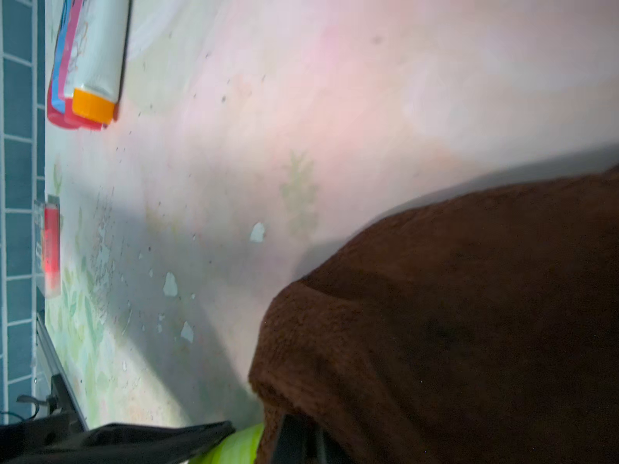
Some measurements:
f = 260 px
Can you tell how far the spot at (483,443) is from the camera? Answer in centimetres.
7.6
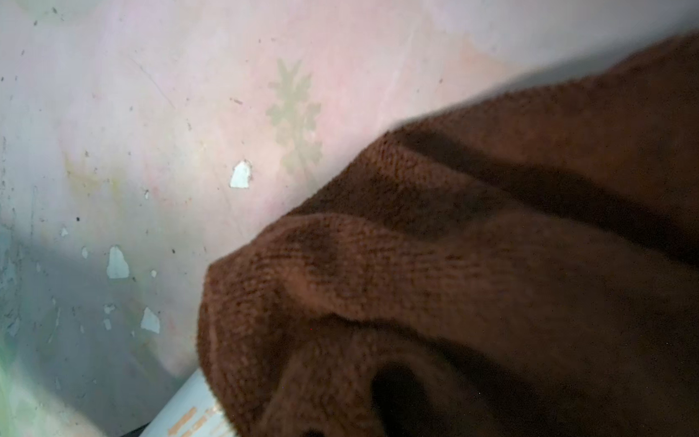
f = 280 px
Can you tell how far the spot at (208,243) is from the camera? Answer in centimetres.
12.6
